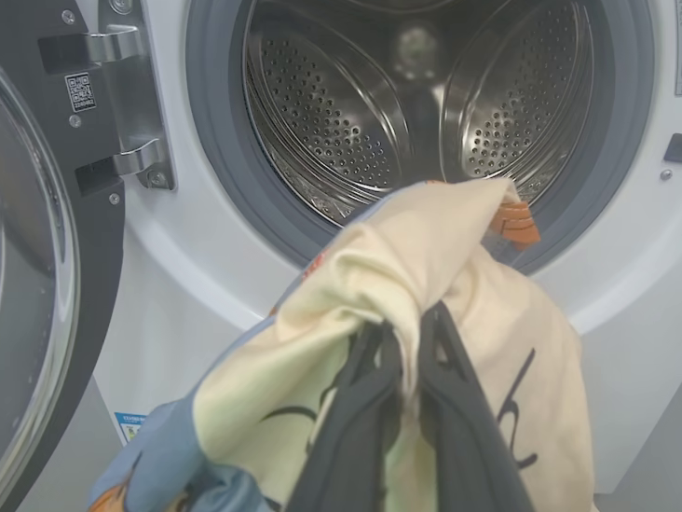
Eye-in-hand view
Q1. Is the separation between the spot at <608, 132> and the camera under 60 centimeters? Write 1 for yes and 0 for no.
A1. 1

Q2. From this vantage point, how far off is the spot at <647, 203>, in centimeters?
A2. Roughly 33.0 centimeters from the viewpoint.

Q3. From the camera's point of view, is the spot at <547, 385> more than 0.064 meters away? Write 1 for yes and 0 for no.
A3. 1

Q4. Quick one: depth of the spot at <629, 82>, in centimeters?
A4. 28.2 centimeters or so.

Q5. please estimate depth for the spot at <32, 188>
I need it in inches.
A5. Its depth is about 8.2 inches.

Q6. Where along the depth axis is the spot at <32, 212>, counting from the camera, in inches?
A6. The spot at <32, 212> sits about 8.5 inches away.

